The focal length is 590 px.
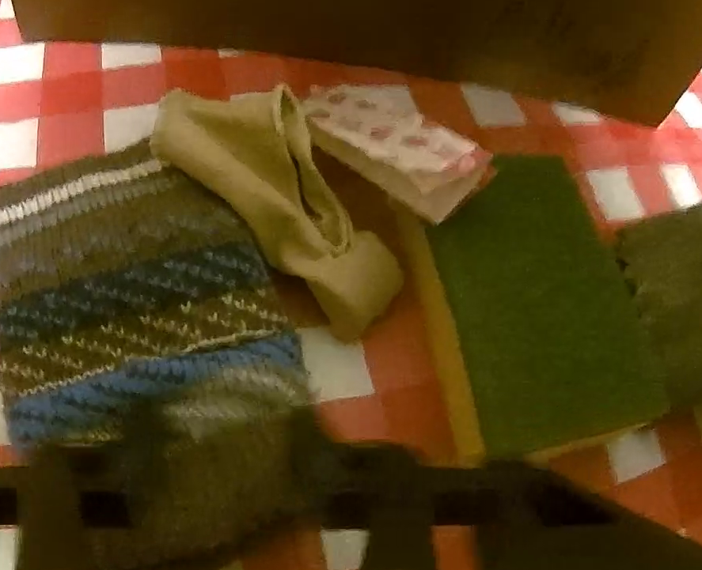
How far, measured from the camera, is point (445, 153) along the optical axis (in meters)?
0.185

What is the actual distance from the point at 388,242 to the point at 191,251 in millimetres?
75

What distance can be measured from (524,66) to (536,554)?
244 millimetres

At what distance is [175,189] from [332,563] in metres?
0.126

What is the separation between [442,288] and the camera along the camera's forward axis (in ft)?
0.601

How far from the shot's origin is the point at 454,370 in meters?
0.178

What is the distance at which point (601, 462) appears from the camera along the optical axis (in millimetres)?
197

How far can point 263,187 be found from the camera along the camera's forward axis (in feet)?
0.603

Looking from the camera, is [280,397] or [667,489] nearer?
[280,397]

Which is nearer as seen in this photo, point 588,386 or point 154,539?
point 154,539

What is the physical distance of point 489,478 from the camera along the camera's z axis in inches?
3.63

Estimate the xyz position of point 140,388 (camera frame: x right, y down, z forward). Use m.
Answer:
(-0.057, 0.029, 0.153)

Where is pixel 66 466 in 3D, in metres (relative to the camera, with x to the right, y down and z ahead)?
(-0.045, 0.030, 0.085)

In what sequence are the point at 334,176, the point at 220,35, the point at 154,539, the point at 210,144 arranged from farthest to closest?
the point at 220,35
the point at 334,176
the point at 210,144
the point at 154,539

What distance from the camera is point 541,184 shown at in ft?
0.698

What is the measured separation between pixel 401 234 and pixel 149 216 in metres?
0.088

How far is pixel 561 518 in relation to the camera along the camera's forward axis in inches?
3.27

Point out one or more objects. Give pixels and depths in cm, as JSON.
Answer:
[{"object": "hat", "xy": [133, 303], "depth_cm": 16.2}]
